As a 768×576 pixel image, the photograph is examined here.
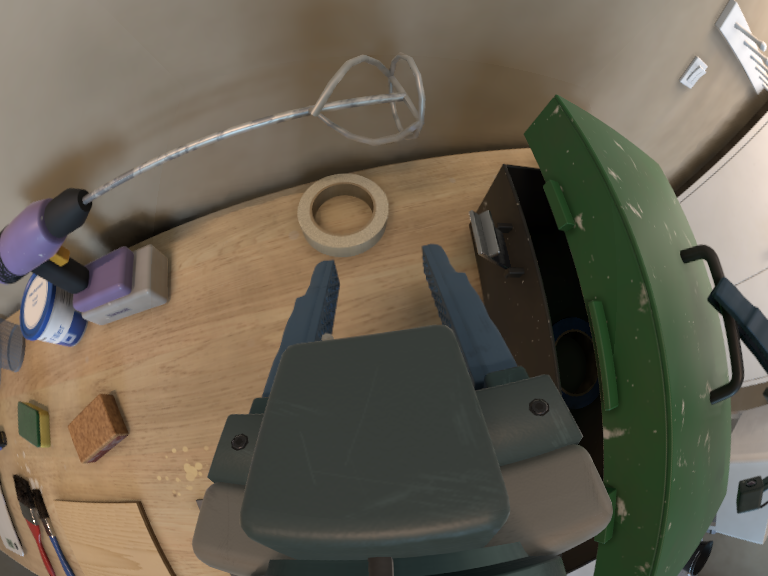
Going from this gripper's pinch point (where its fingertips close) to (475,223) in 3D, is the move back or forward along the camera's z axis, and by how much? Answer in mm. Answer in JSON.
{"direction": "forward", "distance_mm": 58}

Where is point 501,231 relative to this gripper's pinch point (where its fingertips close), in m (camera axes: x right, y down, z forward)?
(0.116, -0.042, 0.099)

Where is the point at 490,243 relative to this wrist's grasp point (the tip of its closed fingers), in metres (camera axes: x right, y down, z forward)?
(0.087, -0.023, 0.056)

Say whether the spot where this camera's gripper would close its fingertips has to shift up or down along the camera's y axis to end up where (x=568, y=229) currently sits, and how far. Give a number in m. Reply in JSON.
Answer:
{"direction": "up", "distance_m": 0.030}

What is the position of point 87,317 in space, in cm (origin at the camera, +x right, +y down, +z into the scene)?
(-40.5, 4.0, 25.9)

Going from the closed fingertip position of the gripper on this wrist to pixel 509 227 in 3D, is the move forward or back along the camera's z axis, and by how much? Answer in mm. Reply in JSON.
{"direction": "forward", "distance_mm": 93}

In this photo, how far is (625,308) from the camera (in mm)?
138

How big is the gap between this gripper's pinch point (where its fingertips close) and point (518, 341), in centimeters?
17.2

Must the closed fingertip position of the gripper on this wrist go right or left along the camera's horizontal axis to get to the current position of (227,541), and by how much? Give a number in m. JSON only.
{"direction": "left", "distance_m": 0.026}

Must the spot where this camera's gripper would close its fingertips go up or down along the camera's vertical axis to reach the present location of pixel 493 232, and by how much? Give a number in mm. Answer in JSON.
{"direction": "up", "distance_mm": 31}

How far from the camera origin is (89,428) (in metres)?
0.220

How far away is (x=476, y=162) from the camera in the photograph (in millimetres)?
425

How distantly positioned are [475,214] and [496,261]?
0.140ft

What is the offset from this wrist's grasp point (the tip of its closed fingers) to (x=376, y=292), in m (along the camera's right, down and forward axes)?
(-0.006, 0.018, 0.174)

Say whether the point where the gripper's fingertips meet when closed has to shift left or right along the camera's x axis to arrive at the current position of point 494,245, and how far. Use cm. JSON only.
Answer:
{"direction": "right", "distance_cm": 8.9}

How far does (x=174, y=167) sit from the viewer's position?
11.08 inches

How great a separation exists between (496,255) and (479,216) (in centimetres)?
3.8

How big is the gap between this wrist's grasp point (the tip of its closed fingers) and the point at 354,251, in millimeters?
183

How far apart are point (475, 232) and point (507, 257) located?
54 millimetres

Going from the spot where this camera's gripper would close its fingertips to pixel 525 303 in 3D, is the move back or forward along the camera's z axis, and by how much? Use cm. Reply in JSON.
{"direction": "forward", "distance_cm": 7.9}
